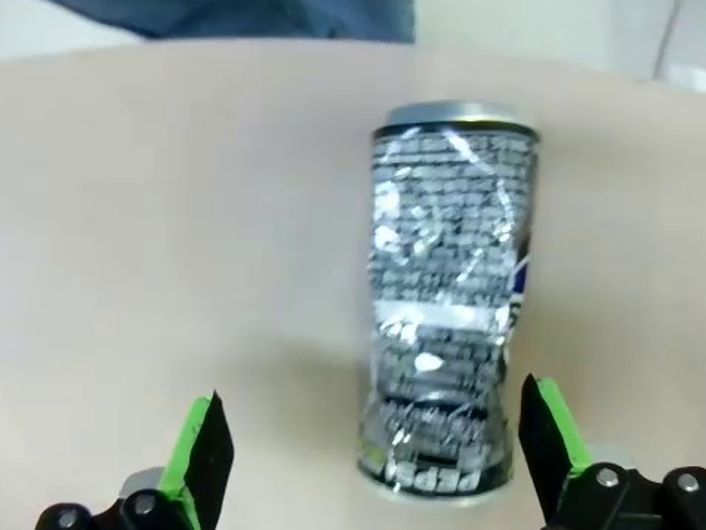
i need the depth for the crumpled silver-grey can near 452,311 It's 14.6 centimeters away.
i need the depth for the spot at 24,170 It's 22.1 centimeters away.
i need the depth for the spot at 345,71 It's 19.2 centimeters away.
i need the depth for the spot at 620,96 It's 17.4 centimeters away.
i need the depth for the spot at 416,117 It's 14.7 centimeters away.
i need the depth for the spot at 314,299 It's 19.8 centimeters away.
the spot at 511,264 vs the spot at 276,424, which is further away The spot at 276,424 is more distant.
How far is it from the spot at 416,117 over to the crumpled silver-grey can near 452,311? It's about 5.5 centimeters.
